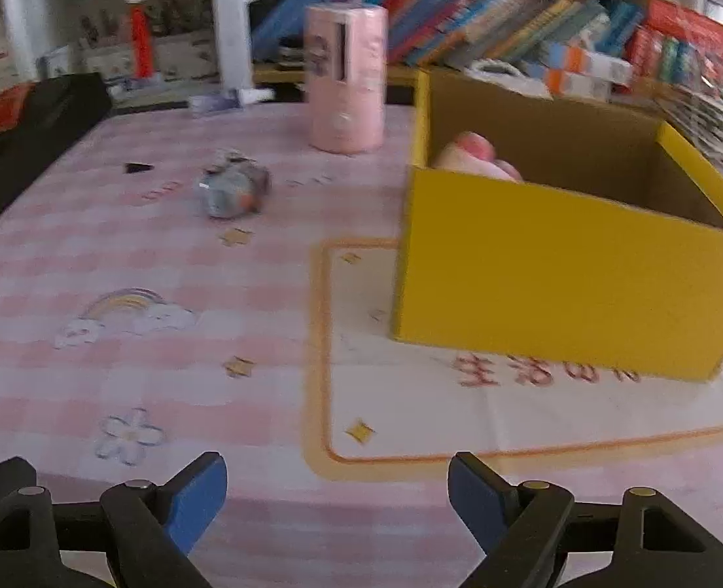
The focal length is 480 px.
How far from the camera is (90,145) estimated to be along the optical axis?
0.573 metres

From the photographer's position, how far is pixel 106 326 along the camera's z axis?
1.005ft

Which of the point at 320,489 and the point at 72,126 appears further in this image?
the point at 72,126

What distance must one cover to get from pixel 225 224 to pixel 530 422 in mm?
290

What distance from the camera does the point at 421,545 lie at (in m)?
0.208

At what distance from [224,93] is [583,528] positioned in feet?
2.236

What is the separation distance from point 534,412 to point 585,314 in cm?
6.5

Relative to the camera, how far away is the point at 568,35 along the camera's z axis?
671 mm

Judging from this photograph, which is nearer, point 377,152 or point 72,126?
point 377,152

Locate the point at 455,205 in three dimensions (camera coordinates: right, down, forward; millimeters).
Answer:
(46, -44, 237)

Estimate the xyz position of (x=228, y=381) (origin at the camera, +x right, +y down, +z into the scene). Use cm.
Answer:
(-7.7, 5.0, 27.5)

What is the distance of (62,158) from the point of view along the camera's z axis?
21.55 inches

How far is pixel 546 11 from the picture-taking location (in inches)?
25.34

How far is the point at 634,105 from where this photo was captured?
0.702m

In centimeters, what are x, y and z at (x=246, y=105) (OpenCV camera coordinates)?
(-16.0, -27.4, 65.3)

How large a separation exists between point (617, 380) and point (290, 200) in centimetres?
31.0

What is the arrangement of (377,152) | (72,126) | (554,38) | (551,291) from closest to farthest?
(551,291)
(377,152)
(72,126)
(554,38)

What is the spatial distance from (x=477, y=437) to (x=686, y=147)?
310 mm

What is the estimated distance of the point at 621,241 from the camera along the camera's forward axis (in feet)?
0.761

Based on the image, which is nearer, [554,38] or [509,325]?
[509,325]

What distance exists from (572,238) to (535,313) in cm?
5.5

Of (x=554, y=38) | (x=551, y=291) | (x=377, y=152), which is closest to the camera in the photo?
(x=551, y=291)

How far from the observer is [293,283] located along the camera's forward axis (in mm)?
347
